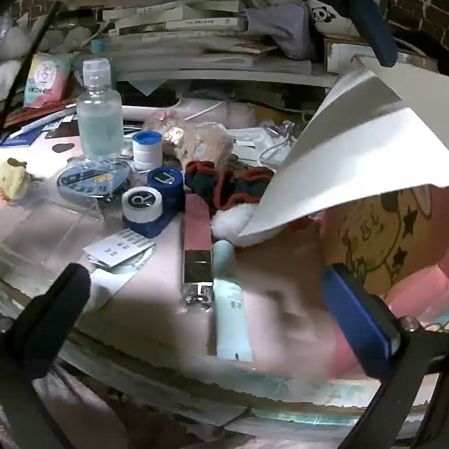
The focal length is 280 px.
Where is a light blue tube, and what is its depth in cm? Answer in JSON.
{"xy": [230, 312], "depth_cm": 14.4}
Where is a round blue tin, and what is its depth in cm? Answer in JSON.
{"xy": [95, 179], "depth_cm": 22.3}
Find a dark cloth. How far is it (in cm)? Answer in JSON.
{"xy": [230, 186], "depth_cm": 18.9}
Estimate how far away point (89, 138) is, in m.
0.26
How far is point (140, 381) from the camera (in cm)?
13.0
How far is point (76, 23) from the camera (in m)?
0.54
